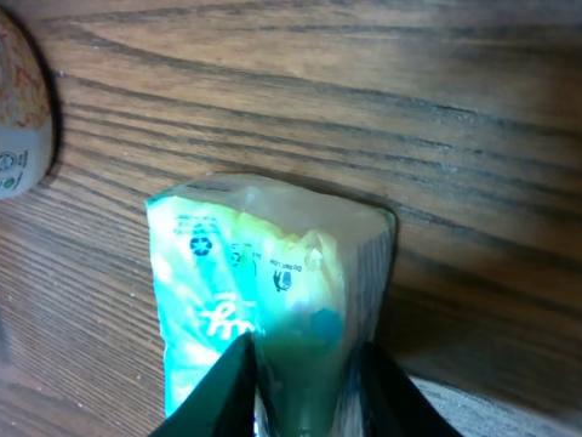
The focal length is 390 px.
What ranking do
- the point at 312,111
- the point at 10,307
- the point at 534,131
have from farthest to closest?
the point at 10,307 → the point at 312,111 → the point at 534,131

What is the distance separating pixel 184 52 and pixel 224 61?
0.041 feet

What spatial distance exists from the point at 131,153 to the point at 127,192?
13mm

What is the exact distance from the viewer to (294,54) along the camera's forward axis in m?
0.09

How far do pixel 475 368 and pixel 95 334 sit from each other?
5.65 inches

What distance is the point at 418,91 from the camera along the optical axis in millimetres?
76

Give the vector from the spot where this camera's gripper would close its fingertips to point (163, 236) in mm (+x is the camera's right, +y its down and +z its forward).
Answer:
(-38, -30, 5)

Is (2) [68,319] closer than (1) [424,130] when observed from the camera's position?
No

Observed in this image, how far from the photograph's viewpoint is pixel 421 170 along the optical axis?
80 mm

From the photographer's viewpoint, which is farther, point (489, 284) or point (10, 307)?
point (10, 307)

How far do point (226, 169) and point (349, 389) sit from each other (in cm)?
6.2

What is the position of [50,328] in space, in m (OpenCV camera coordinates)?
(-0.106, 0.048, 0.180)

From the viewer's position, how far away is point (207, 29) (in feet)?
0.32

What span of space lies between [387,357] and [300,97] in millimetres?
60

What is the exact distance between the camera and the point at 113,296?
0.15m

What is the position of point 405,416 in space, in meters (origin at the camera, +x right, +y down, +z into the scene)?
(0.018, 0.031, 0.060)

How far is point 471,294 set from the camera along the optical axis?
82mm

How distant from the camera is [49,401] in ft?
0.67

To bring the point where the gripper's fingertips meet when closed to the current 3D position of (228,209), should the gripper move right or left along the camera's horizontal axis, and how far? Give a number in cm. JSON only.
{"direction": "left", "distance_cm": 2.1}

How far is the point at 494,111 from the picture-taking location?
0.07 m

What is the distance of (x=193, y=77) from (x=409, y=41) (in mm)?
55

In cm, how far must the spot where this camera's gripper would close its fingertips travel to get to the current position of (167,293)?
4.1

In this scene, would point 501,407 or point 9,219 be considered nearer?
point 501,407

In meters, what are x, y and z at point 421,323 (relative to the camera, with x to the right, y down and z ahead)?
(0.030, 0.024, 0.090)

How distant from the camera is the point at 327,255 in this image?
0.08 m

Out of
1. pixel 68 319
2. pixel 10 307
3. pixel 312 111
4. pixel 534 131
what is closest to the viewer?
pixel 534 131

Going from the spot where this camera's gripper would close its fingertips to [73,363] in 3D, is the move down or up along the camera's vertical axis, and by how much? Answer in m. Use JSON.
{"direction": "down", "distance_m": 0.029}
